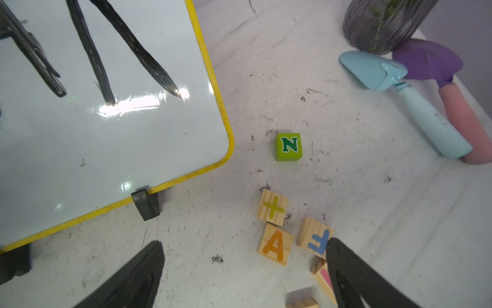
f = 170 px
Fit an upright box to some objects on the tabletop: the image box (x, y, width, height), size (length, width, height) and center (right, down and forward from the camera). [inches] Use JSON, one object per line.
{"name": "green letter block", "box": [275, 133, 27, 28], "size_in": [1.2, 1.2, 0.8], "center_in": [2.0, -0.2, 8.6]}

